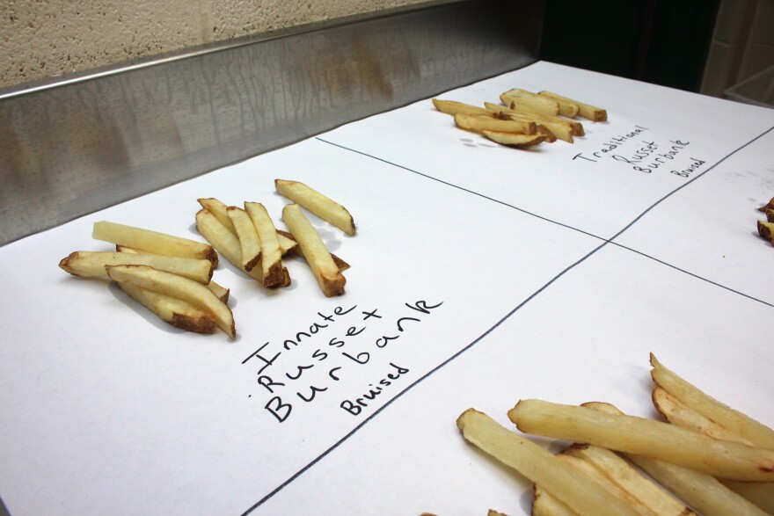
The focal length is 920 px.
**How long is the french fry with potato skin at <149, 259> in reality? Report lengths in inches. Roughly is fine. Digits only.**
3

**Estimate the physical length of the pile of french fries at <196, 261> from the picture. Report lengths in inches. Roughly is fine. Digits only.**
7

